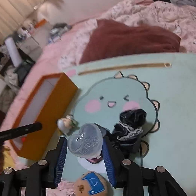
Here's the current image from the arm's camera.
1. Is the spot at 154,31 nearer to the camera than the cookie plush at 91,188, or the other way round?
The cookie plush at 91,188 is closer.
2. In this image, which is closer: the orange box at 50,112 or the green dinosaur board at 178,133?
It's the green dinosaur board.
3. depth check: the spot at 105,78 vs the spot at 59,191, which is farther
The spot at 105,78 is more distant.
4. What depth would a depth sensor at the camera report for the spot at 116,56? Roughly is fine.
The depth is 339 mm.
